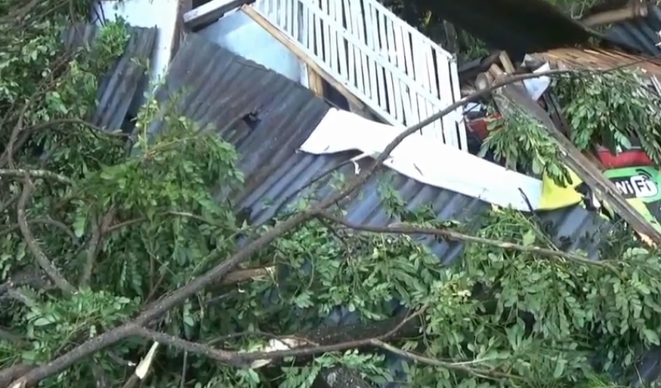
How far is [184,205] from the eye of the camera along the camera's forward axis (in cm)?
295

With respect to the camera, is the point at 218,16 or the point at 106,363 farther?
the point at 218,16

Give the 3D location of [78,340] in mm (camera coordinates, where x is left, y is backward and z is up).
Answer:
(837, -2596, -489)

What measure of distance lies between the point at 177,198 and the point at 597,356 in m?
1.72

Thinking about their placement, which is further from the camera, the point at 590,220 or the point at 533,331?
the point at 590,220

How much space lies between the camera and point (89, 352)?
2.48 m

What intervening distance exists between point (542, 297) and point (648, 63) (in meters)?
2.44

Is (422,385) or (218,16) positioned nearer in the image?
(422,385)

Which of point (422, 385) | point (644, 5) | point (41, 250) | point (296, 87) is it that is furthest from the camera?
point (644, 5)

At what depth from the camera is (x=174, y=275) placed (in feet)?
9.87

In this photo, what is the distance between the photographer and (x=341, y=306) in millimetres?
3009

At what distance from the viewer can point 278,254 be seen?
2.98m

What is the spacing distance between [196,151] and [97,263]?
604 millimetres

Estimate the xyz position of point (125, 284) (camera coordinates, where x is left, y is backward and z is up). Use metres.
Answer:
(0.80, -3.01, -0.35)

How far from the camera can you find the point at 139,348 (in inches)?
114

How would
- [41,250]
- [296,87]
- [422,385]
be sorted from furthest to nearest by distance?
[296,87], [41,250], [422,385]

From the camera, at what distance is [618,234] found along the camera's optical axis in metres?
3.12

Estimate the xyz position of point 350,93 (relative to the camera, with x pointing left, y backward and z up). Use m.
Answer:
(-0.10, -3.84, 0.51)

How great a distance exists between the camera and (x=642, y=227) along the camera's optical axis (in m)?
3.28

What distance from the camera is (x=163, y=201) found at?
290 cm

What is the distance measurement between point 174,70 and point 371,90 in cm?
113

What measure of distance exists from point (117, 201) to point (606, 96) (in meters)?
2.37

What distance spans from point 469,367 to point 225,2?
9.11 ft
